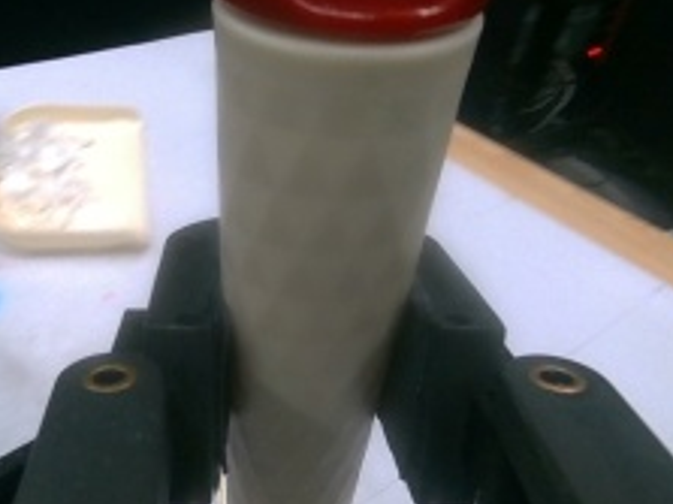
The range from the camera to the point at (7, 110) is 51.1 cm.
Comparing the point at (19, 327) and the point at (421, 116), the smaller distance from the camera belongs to the point at (421, 116).
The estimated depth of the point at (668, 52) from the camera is 181.0 cm.
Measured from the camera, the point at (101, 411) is 6.3 cm away.
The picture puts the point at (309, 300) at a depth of 7.6 cm.
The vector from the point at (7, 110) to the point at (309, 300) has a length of 52.6 cm.
